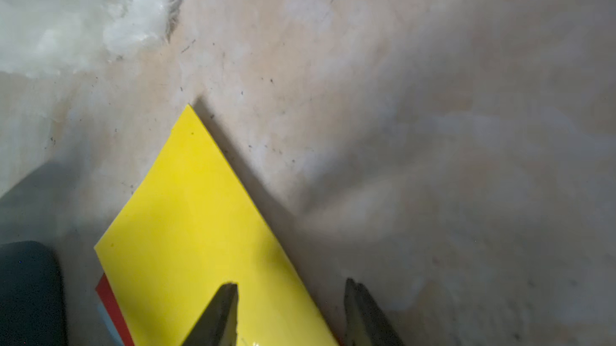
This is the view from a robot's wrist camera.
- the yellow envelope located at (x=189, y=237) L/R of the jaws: left
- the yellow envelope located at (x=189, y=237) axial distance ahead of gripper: 0.04 m
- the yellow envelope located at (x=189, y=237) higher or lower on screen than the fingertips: higher
